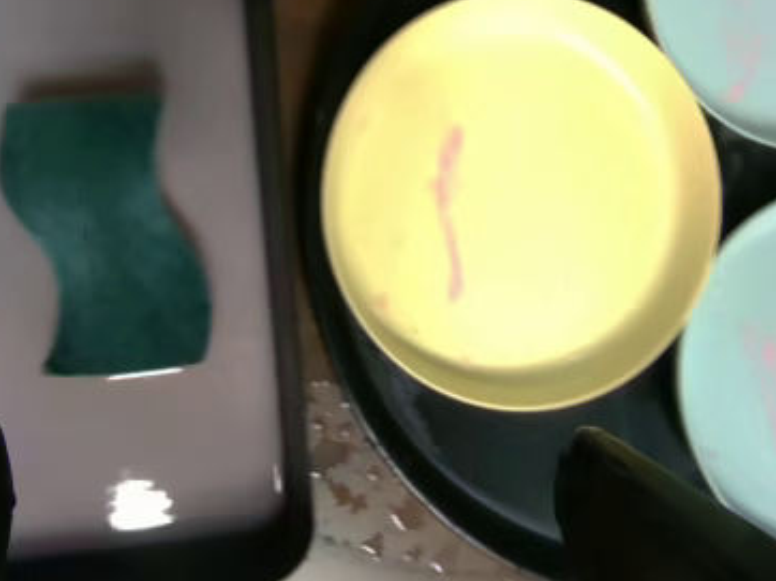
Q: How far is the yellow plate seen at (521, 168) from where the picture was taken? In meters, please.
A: About 0.325 m.
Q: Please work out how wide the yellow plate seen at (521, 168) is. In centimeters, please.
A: About 18.4 cm.
